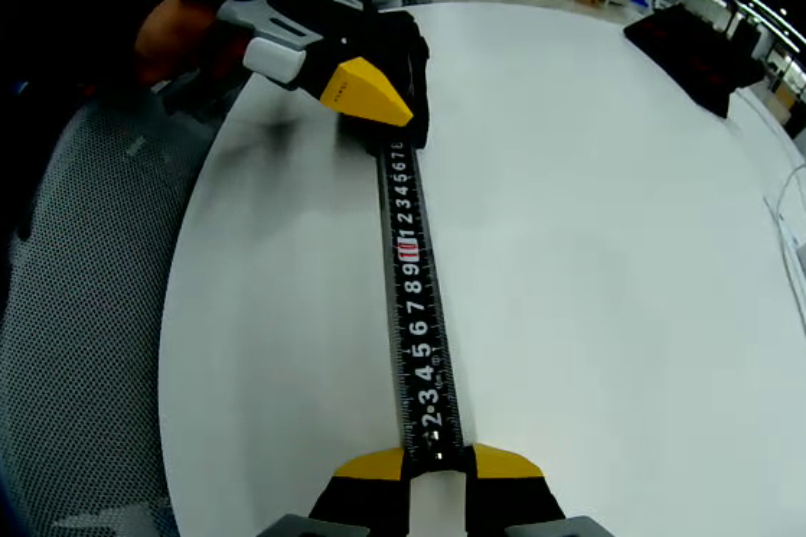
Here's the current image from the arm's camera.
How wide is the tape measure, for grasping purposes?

21 millimeters

